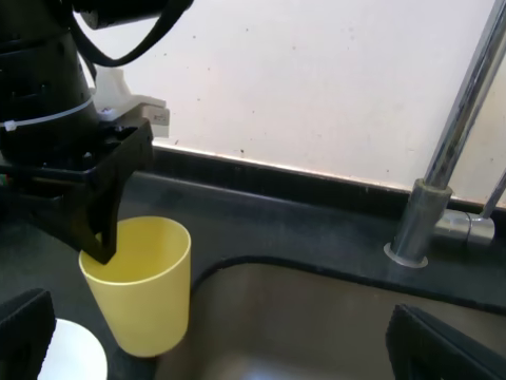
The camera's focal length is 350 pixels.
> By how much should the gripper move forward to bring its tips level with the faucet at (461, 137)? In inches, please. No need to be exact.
10 in
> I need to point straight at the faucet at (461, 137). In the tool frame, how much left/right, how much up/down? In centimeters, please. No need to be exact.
23 cm right; 4 cm down
